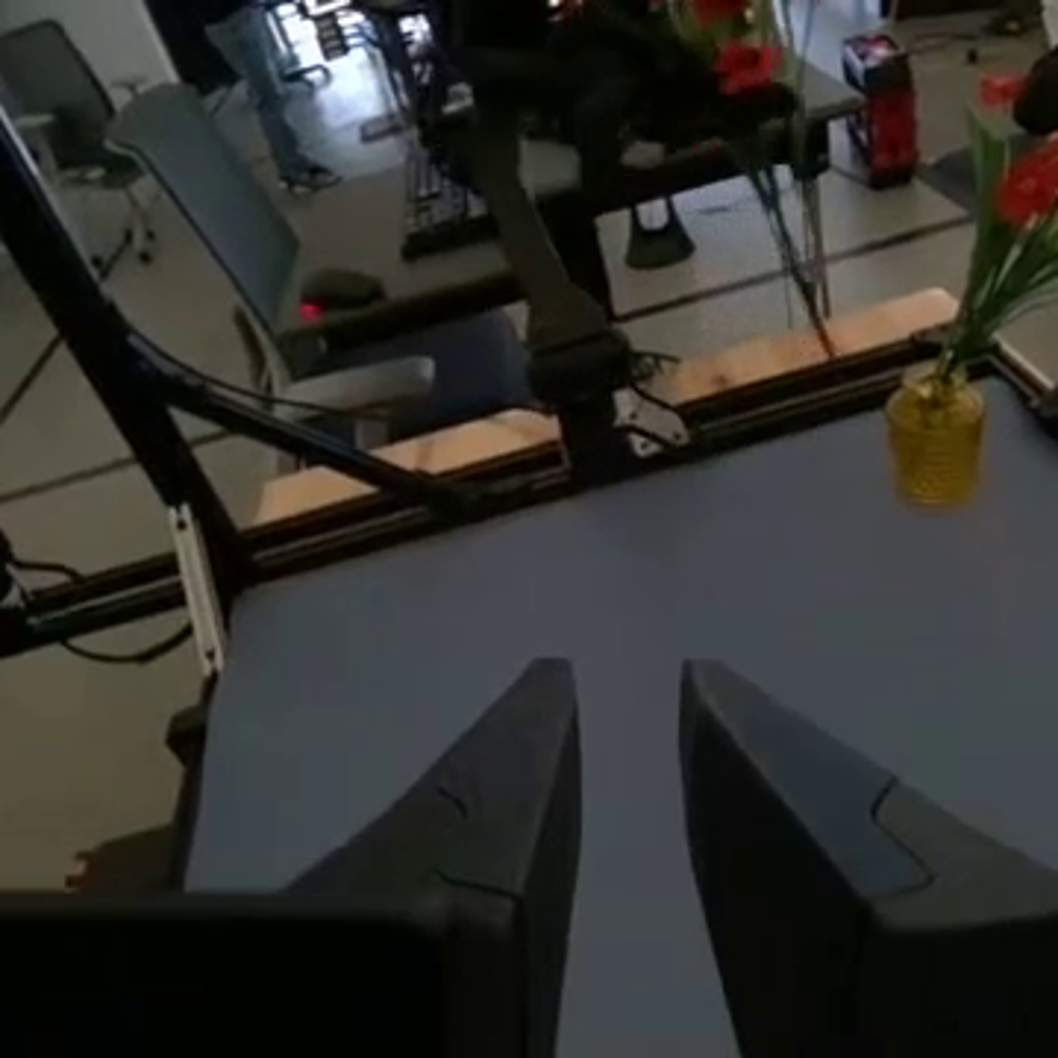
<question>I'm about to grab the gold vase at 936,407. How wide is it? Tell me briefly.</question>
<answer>Measured across, the gold vase at 936,407 comes to 2.6 in.</answer>
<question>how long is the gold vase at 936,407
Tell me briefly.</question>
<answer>At its longest, the gold vase at 936,407 measures roughly 4.0 in.</answer>
